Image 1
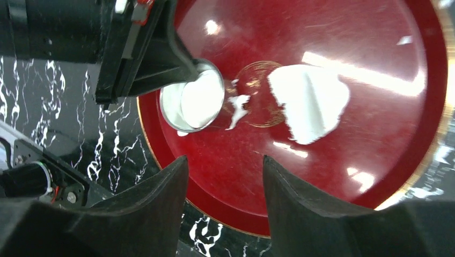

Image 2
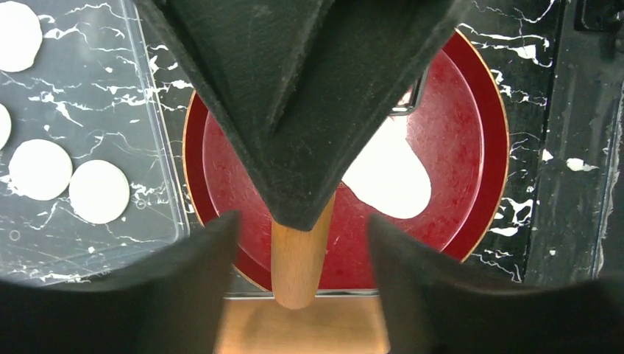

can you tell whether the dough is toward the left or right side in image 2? Left.
